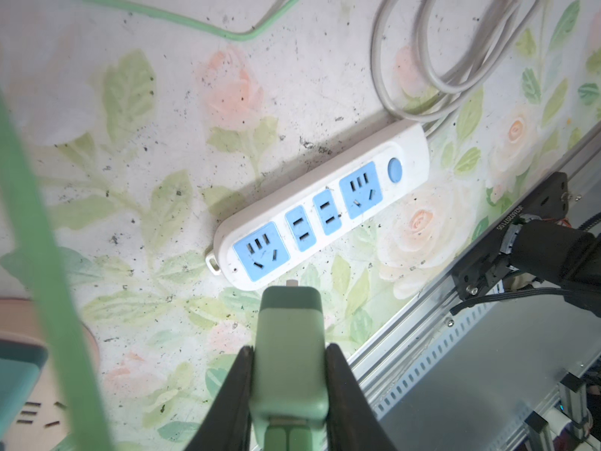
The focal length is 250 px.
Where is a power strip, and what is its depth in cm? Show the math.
Position in the image: (277, 232)
Endpoints: (213, 272), (426, 141)
Apparent size = √((426 − 213)² + (272 − 141)²) = 250 px
True size ≈ 20.2 cm
Distance from the camera = focal length × true size / apparent size = 250 × 20.2 / 250 = 20.2 cm
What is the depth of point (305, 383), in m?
0.08
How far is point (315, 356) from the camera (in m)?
0.09
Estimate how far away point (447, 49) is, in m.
0.23
